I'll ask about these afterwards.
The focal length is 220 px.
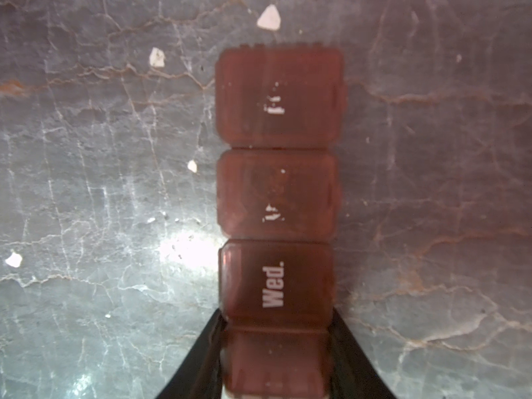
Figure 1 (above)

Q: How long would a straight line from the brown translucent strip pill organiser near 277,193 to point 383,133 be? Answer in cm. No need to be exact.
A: 5
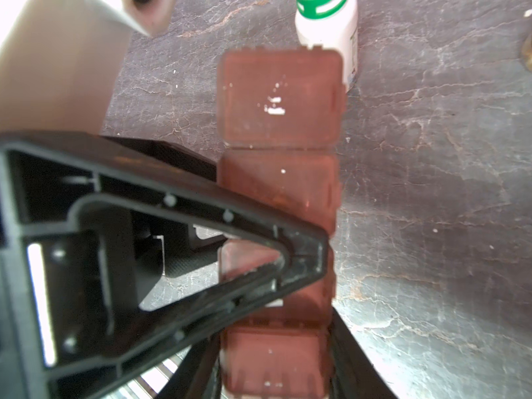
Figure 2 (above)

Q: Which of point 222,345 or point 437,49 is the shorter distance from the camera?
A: point 222,345
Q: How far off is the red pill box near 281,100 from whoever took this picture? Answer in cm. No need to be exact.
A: 7
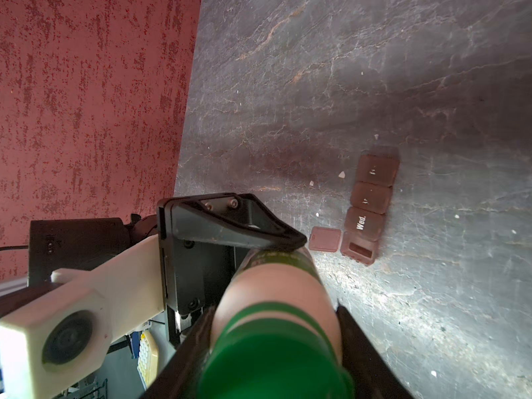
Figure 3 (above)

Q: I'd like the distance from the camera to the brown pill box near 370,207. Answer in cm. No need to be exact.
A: 25
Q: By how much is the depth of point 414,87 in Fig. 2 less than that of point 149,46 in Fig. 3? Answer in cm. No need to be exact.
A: 37
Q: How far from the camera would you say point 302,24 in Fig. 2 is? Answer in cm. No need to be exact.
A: 18
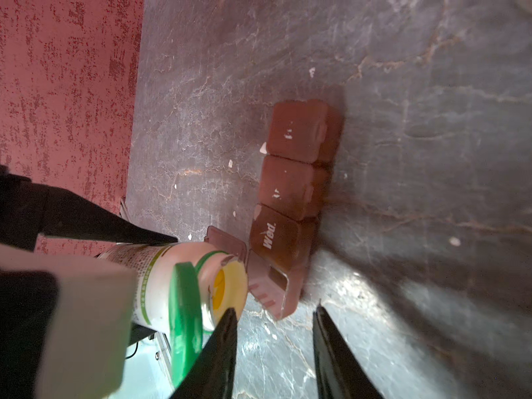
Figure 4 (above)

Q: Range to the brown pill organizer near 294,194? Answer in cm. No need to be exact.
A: 12
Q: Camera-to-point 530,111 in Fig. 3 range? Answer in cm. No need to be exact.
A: 18
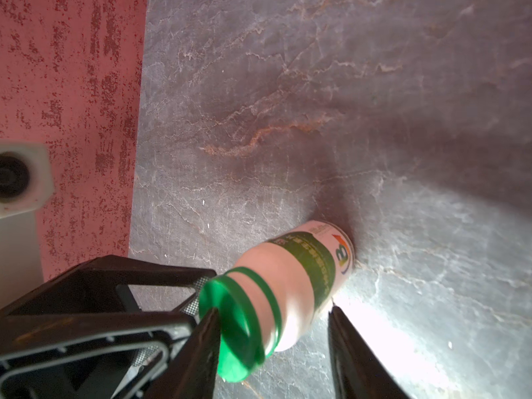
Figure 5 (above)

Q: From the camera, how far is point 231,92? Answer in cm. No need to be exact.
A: 25
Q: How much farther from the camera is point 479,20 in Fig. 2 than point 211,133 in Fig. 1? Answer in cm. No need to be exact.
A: 11
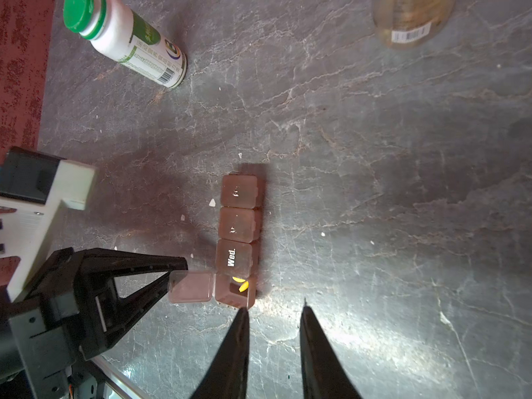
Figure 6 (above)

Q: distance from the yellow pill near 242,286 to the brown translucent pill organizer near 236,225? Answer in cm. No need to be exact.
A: 5
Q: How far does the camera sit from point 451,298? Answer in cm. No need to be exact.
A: 15
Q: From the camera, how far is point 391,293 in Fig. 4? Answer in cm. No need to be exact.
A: 10
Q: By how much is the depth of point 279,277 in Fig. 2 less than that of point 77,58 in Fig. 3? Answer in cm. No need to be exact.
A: 44
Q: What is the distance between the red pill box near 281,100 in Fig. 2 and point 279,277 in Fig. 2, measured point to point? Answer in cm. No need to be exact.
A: 5
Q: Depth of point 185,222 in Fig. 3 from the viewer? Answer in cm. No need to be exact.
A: 14
